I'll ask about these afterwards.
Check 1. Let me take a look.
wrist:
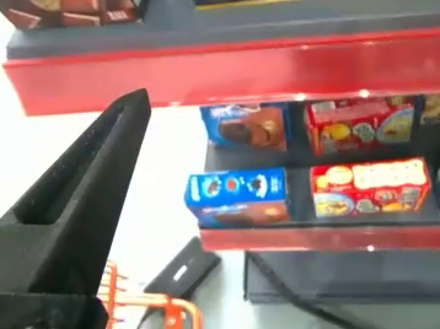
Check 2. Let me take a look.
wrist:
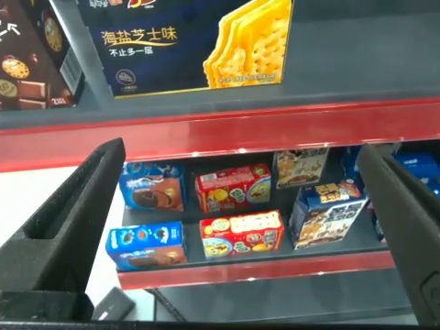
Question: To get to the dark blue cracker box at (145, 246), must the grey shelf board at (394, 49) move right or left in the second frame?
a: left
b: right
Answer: a

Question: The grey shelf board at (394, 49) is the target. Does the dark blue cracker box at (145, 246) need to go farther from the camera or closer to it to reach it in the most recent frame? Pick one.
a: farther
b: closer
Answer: b

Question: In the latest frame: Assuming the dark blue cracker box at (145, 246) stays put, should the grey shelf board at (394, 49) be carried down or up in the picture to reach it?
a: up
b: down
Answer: b

